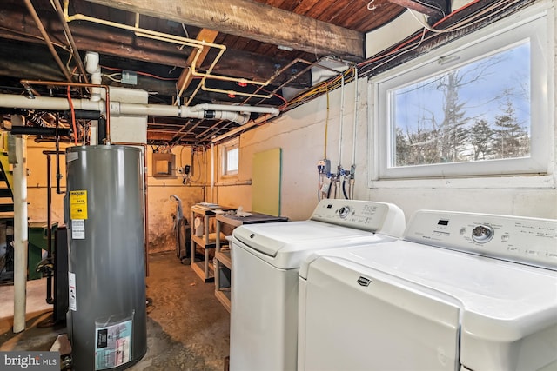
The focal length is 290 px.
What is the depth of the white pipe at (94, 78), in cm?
210.7
